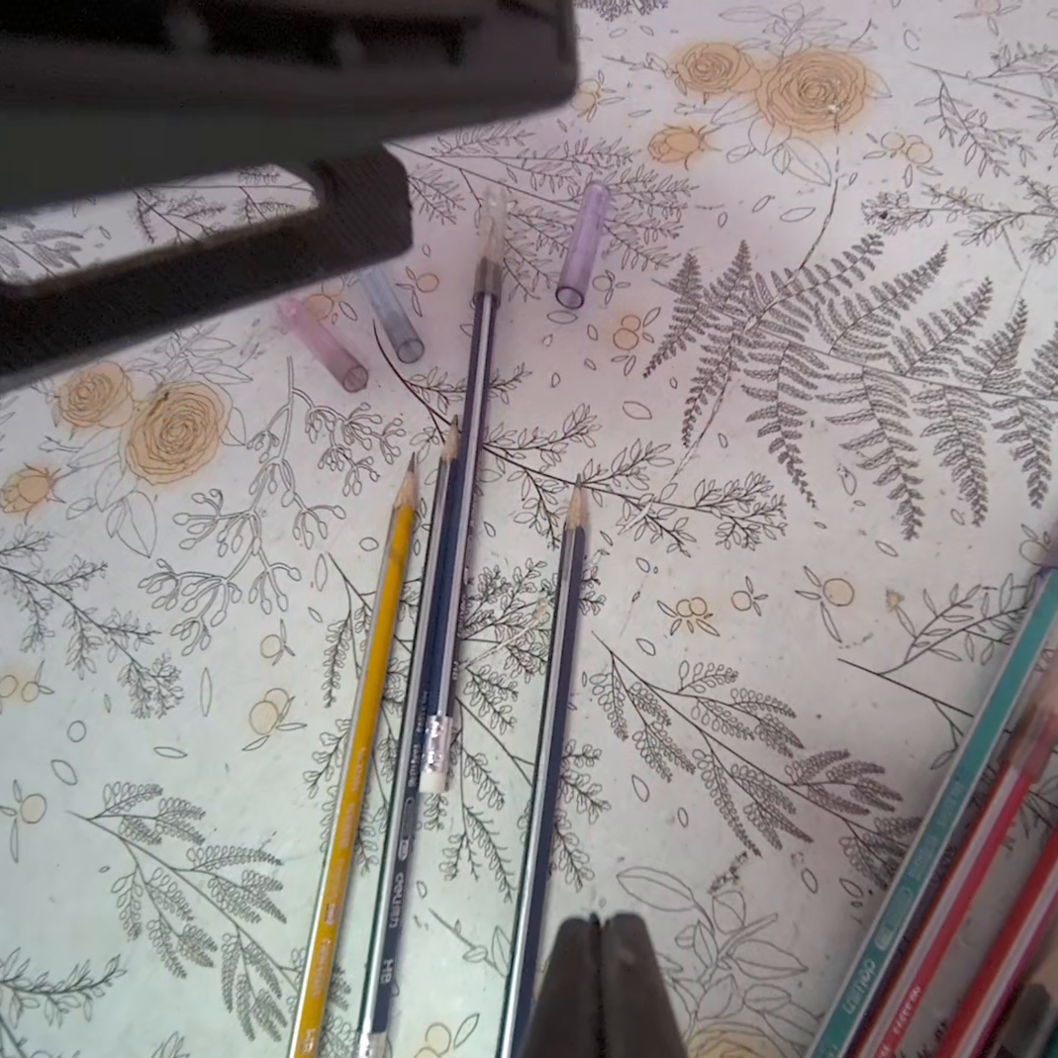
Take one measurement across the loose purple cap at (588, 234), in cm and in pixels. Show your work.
Real span ≈ 4.9 cm
Edge pixels: (567, 309), (604, 183)
Span in the image = √((604 - 567)² + (309 - 183)²) = 131 px
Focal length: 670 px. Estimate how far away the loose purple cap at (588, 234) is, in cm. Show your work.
Distance = focal length × real span / span in the image = 670 × 4.9 / 131 = 25.1 cm
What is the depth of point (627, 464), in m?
0.213
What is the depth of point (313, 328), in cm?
24.3
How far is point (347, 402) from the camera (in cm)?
23.3
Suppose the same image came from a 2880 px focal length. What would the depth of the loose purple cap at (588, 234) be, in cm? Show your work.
Distance = focal length × real span / span in the image = 2880 × 4.9 / 131 = 107.7 cm
